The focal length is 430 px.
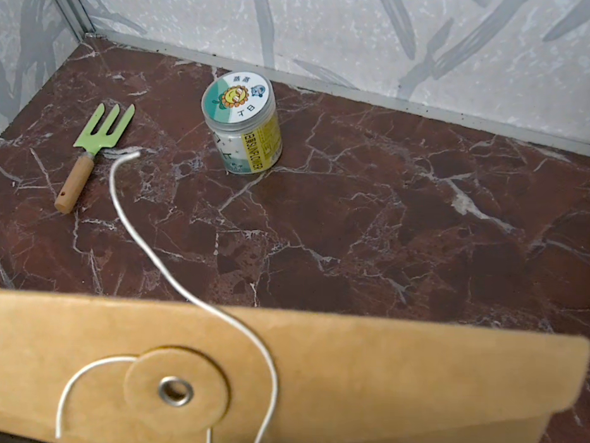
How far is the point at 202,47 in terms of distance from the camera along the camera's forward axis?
2.307 feet

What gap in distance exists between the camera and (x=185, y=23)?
67.8 centimetres

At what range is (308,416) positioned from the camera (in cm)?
9.9

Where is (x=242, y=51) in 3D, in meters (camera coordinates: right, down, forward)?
(-0.086, -0.243, 0.672)

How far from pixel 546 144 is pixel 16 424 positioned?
0.563 meters

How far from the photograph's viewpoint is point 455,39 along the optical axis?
0.520 meters

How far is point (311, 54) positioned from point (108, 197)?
0.336m

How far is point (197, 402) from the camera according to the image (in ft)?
0.312

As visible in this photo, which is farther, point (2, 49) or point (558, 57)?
point (2, 49)

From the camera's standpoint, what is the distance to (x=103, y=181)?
0.571 metres

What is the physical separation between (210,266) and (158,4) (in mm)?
429

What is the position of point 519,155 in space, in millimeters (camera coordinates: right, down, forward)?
(248, -67, 518)

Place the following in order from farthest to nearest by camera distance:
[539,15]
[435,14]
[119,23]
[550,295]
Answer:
[119,23], [435,14], [539,15], [550,295]

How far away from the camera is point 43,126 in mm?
643

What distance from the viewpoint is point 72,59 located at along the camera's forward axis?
0.714 meters

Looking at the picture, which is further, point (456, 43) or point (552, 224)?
point (456, 43)

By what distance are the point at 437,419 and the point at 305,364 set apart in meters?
0.032

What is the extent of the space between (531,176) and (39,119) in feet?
2.261

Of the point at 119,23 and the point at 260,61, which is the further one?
the point at 119,23

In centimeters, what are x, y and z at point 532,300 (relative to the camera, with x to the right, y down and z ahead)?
(22.3, 7.2, 43.2)

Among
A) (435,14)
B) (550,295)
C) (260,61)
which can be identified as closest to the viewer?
(550,295)

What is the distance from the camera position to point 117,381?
9.4 cm

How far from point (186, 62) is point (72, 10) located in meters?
0.258
